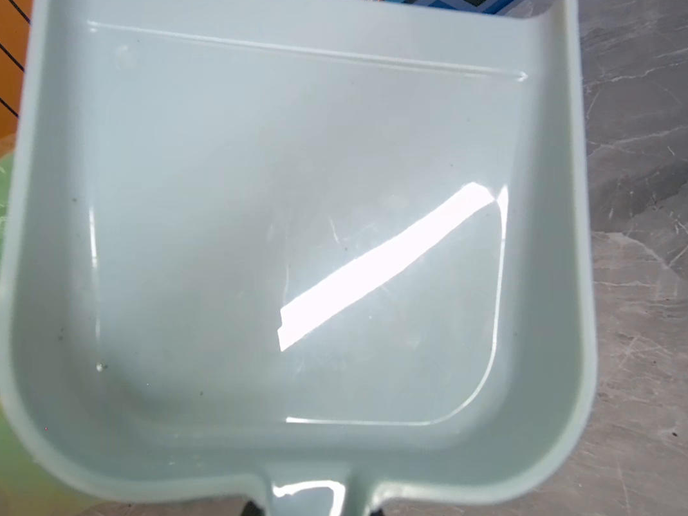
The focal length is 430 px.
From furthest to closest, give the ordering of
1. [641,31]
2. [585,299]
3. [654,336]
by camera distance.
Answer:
[641,31]
[654,336]
[585,299]

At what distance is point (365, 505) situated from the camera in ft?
0.262

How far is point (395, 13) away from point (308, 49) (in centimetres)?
2.6

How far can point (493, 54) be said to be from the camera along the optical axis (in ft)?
0.410

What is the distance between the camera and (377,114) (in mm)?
118

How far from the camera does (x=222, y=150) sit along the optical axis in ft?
0.357

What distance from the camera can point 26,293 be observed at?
0.274 feet

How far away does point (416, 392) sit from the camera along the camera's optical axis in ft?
0.366

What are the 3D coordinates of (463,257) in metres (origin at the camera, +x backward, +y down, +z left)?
(-0.117, 0.000, -0.031)

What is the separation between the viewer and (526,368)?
0.111 m

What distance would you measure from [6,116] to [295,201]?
1.588 feet

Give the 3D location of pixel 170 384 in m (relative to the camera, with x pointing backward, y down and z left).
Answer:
(-0.100, 0.029, 0.042)

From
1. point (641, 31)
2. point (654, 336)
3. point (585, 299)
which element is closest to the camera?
point (585, 299)

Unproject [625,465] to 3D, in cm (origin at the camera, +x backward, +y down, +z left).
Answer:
(-32.4, 14.1, -20.2)

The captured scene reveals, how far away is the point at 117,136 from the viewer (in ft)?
0.341

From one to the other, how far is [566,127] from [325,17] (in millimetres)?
69

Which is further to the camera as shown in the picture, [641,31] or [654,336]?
[641,31]

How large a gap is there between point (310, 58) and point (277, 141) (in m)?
0.023

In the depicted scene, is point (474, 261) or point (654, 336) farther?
point (654, 336)

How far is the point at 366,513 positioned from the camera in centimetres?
7.9

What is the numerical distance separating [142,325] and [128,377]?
0.012 m

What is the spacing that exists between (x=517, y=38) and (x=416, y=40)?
2.8 cm
